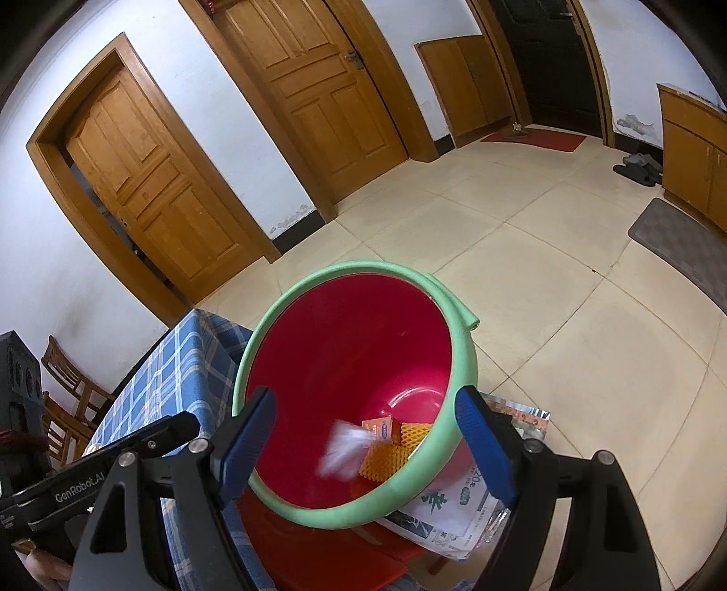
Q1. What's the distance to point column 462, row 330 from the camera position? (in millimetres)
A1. 183

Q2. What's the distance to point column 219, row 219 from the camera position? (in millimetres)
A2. 1641

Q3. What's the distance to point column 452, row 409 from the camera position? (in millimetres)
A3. 150

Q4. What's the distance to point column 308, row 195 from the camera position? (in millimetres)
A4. 1618

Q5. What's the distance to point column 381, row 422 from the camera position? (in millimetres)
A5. 390

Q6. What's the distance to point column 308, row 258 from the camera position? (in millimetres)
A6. 1553

